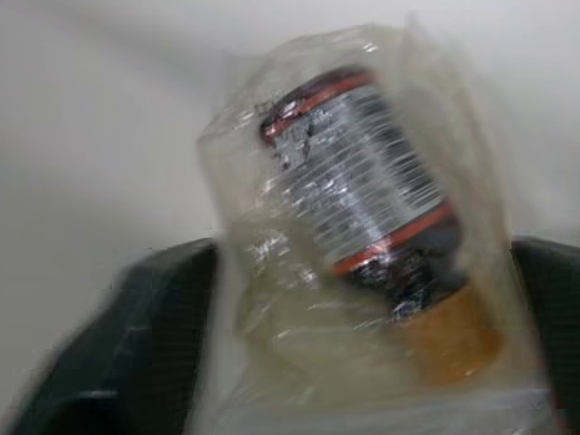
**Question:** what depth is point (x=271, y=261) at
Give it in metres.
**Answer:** around 0.098 metres

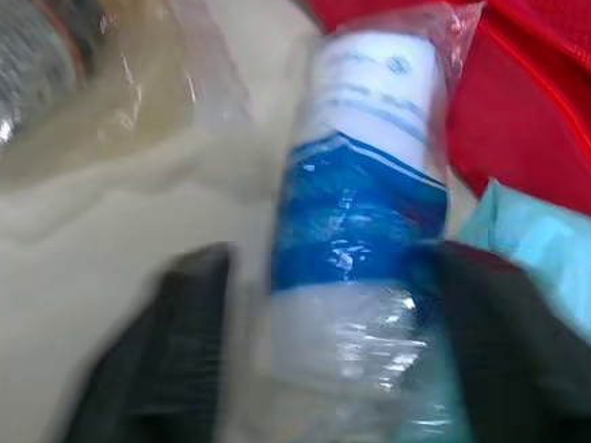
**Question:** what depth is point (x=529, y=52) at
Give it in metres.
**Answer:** around 0.158 metres

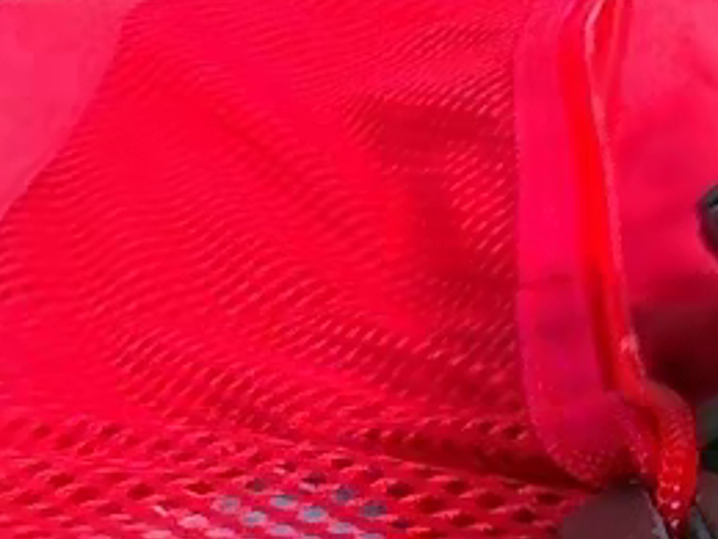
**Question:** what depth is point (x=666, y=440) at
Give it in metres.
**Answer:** around 0.094 metres

